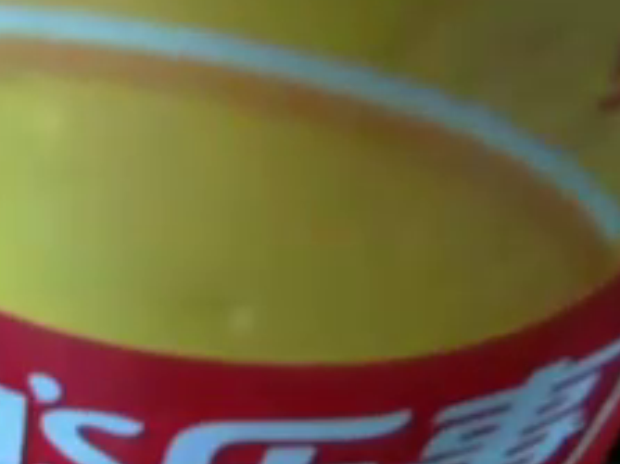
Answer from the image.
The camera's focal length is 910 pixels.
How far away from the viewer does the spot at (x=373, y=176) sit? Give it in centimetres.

Depth: 4.4 centimetres.

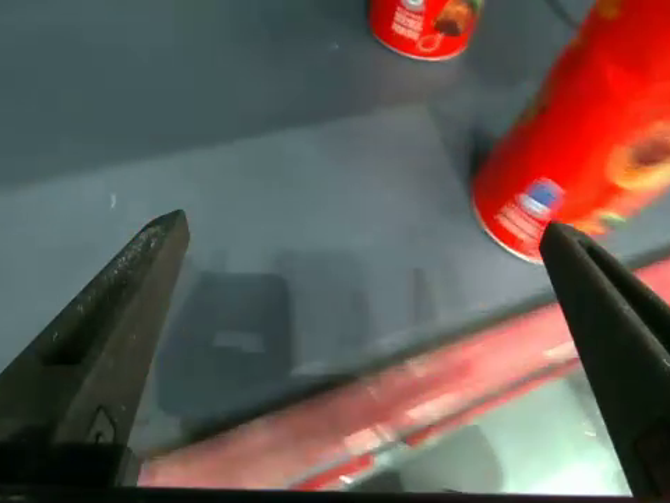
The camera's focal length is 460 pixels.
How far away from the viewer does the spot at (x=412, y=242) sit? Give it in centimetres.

Depth: 22.2 centimetres.

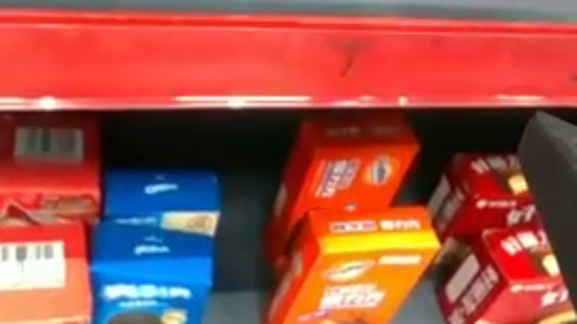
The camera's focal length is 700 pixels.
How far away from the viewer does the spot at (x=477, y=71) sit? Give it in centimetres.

Depth: 35.1 centimetres.

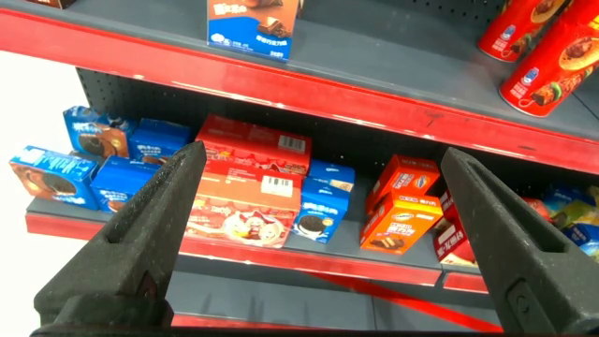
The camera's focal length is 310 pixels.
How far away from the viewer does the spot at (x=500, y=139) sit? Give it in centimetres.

Depth: 37.9 centimetres.

